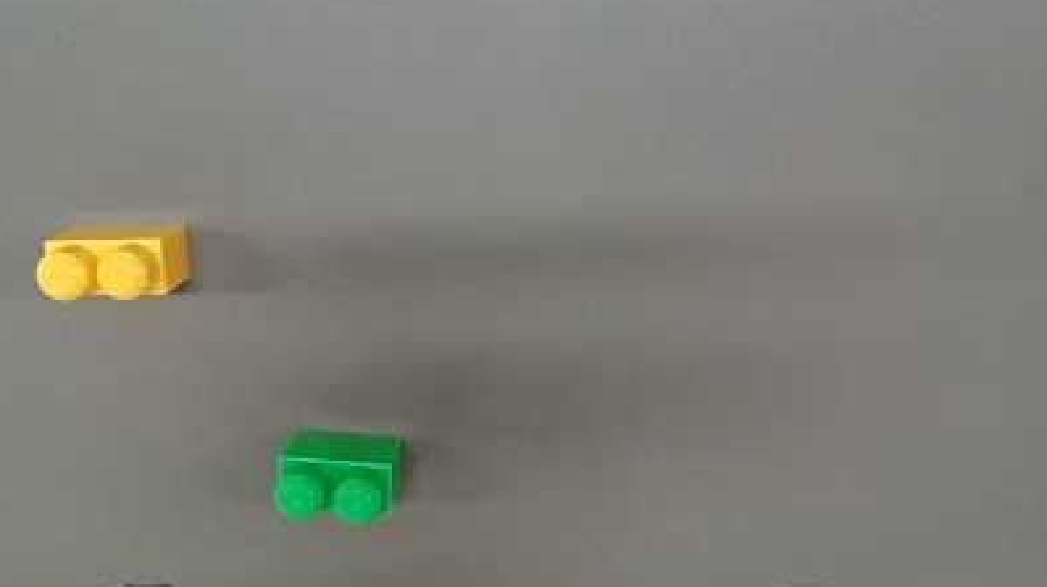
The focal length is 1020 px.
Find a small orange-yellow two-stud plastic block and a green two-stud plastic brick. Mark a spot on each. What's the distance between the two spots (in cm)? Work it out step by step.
Small orange-yellow two-stud plastic block: at (122, 261), depth ≈ 52.1 cm
Green two-stud plastic brick: at (343, 472), depth ≈ 55.6 cm
Offset across the image ≈ 15.8 cm
Depth offset = 55.6 - 52.1 = 3.5 cm
Distance = √(offset across the image² + depth offset²) = √(15.8² + 3.5²) = 16.2 cm
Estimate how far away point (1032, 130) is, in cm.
55.5
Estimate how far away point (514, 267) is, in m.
0.571
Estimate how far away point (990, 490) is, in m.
0.600
